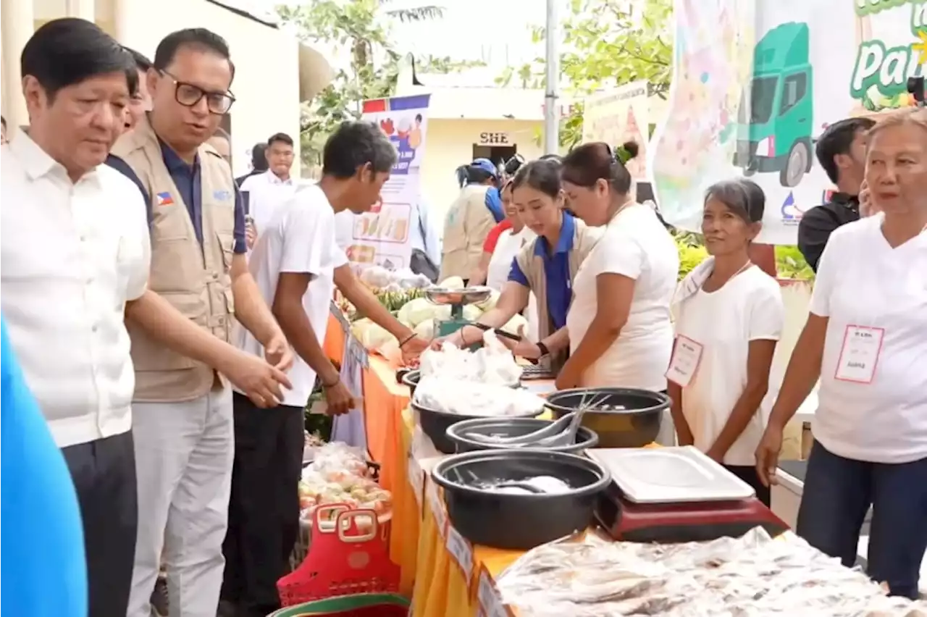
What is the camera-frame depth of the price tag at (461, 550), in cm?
151.2
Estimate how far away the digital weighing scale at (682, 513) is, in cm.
140.0
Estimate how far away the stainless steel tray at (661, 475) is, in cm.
154.5
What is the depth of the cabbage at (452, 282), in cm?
413.9
